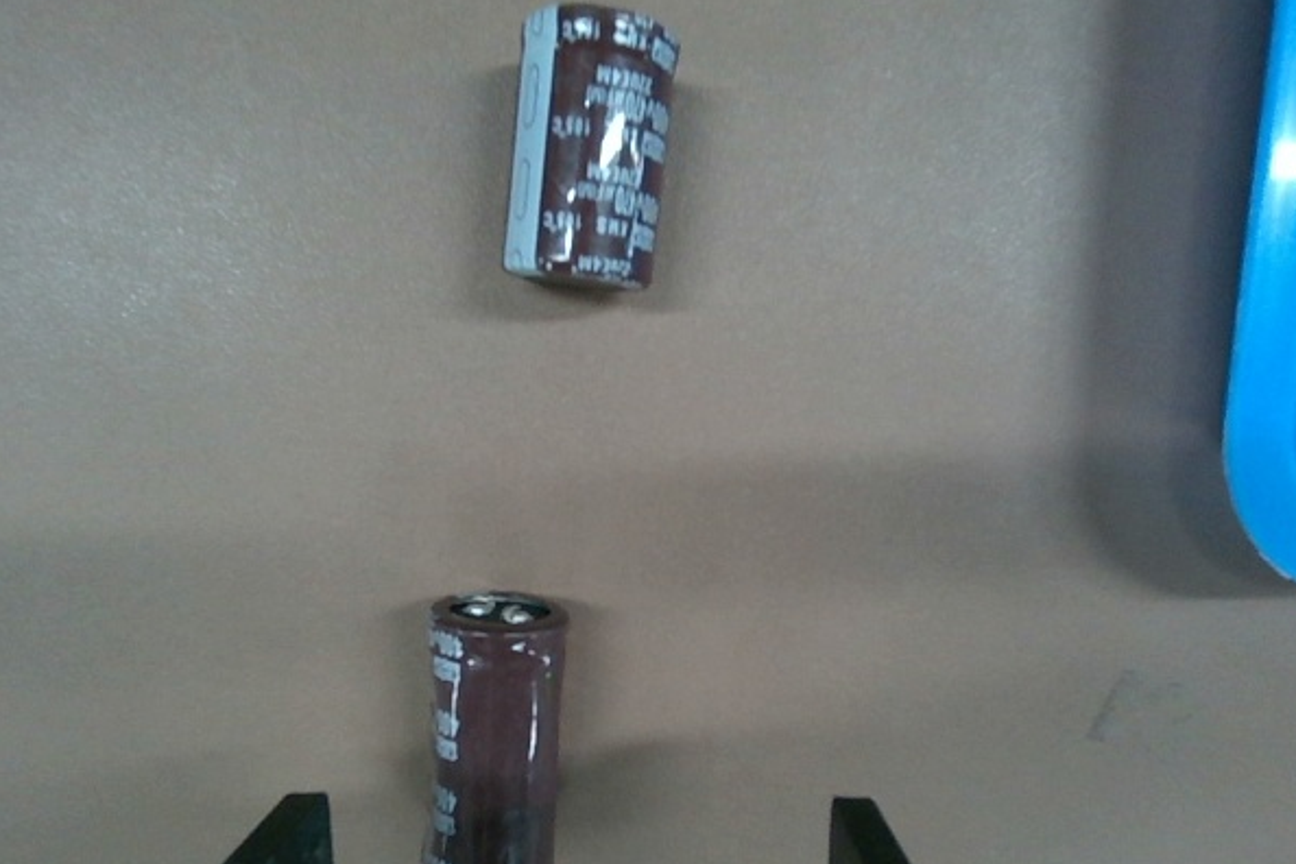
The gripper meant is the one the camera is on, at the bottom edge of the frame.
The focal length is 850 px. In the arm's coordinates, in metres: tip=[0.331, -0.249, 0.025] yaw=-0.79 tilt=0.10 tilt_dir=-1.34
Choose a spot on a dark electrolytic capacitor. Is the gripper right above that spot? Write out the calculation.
Dark electrolytic capacitor: pixel (598, 66)
Where the gripper would land: (576, 765)
Offset right in the image ≈ 0.008 m
Offset up in the image ≈ 0.143 m
Image right, in the arm's axes = (cos(yaw), sin(yaw)) = (cos(-0.79), sin(-0.79)) = (0.704, -0.710)
Image up, in the arm's axes = (-sin(yaw), cos(yaw)) = (0.710, 0.704)
Move = offset right × image right + offset up × image up = 0.008 × (0.704, -0.710) + 0.143 × (0.710, 0.704) = (0.107, 0.095) m
Goal = tip + move = (0.331, -0.249) + (0.107, 0.095) = (0.438, -0.154) m
Distance to move = √(0.107² + 0.095²) = 0.143 m
Lined up (within 0.02 m)? 0.143 ≥ 0.02, so no
